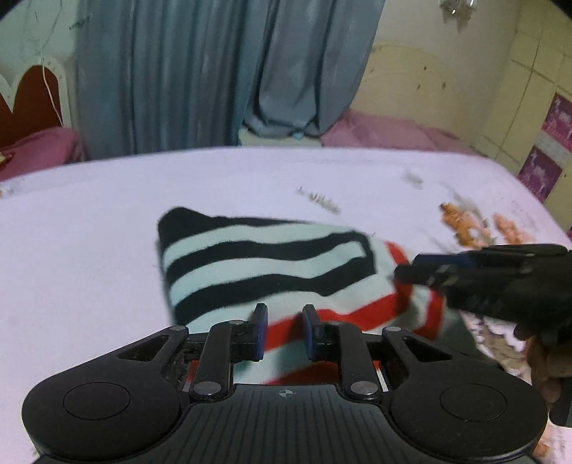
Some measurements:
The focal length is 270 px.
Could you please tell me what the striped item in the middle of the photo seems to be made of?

It seems to be made of soft fabric.

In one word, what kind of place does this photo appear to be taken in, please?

Bedroom

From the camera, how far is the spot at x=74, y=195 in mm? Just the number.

254

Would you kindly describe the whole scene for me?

A black gripper is reaching over a piece of cloth with dark, white and reddish stripes, which lies on a pale, smooth surface. A hand is visible at the right edge, near some patterned fabric. In the background there are grey-blue curtains and a light-coloured wall.

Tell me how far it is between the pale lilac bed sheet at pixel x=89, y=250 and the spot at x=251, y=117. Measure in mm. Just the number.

1315

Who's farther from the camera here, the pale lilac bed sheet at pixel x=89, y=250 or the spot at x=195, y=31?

spot at x=195, y=31

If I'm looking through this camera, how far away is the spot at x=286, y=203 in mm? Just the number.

311

